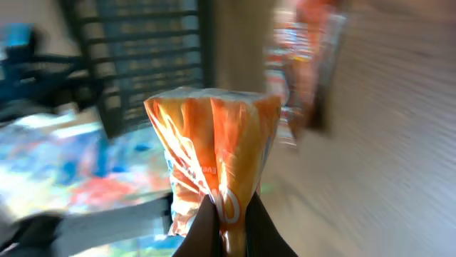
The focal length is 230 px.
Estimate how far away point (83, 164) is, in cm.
97.1
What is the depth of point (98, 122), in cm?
49.3
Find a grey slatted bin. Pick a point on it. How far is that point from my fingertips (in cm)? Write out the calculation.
Where the fingertips would meet: pixel (225, 212), depth ≈ 9.5 cm
Grey slatted bin: pixel (143, 38), depth ≈ 45.3 cm
Forward = object depth - fingertip depth = 45.3 - 9.5 = 35.8 cm
Right of the fingertips ≈ -16.2 cm
Down from the fingertips ≈ -20.9 cm
Total distance = sqrt(forward^2 + right^2 + down^2) = sqrt(35.8^2 + (-16.2)^2 + (-20.9)^2) = 44.5 cm
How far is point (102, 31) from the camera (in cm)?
42.2
